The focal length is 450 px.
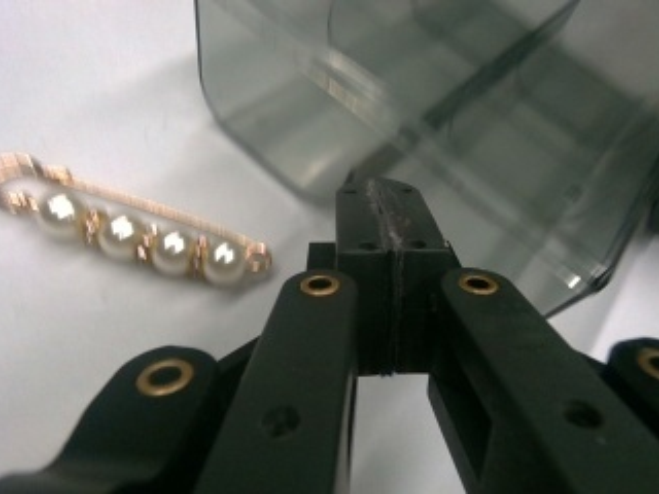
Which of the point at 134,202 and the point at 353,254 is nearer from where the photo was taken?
the point at 353,254

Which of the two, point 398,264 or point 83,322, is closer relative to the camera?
point 398,264

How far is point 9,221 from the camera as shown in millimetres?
118

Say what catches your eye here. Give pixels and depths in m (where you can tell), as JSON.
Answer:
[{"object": "gold hair clip", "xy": [124, 229], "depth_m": 0.114}, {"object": "smoky clear box", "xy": [491, 114]}]

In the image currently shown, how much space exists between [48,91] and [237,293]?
9.0cm

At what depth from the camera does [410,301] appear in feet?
0.268

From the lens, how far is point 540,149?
0.182m

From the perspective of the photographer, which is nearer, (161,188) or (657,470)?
(657,470)

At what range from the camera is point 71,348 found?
10.5 centimetres

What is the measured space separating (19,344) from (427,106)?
155 millimetres

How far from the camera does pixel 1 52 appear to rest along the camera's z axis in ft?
0.481

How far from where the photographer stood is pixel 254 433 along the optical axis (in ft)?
0.160

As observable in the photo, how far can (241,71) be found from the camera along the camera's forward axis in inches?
4.86

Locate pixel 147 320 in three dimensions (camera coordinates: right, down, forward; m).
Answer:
(-0.045, 0.018, 0.112)

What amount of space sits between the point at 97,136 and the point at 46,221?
37 mm

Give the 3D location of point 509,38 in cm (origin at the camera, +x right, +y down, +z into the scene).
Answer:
(9.3, -10.8, 22.5)

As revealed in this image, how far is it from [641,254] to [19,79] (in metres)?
0.224

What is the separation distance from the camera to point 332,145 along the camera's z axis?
0.128 m
